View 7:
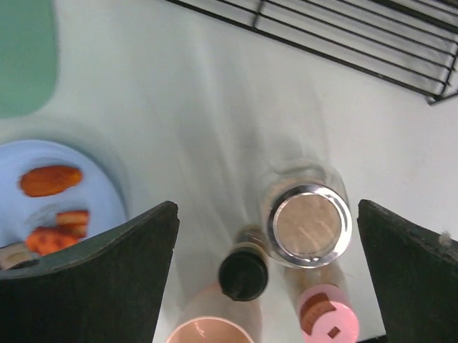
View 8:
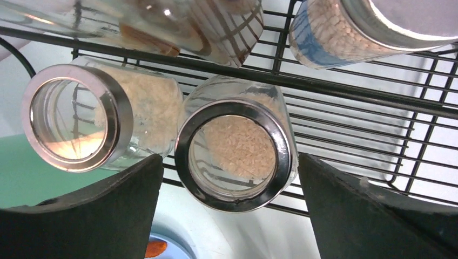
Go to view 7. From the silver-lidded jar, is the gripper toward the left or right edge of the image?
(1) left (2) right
(1)
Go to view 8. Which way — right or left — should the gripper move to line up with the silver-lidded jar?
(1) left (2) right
(1)
